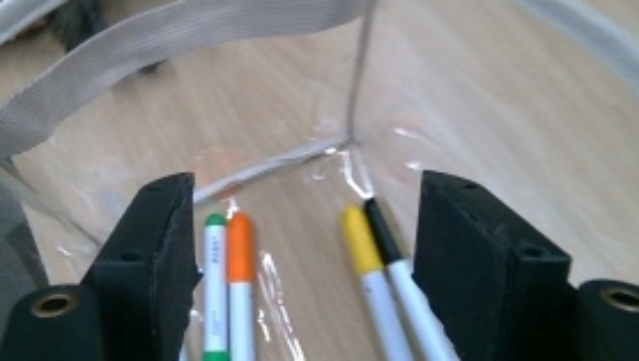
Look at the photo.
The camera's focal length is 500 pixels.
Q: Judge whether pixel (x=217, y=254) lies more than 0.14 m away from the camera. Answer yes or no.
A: yes
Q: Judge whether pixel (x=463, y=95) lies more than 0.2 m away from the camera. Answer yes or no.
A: yes
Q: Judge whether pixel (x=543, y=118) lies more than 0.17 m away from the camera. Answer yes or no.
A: yes
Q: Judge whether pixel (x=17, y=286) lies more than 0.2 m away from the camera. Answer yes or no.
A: yes
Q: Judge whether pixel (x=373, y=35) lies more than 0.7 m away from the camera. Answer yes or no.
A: no
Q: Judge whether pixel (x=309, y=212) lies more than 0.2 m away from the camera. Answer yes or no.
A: yes
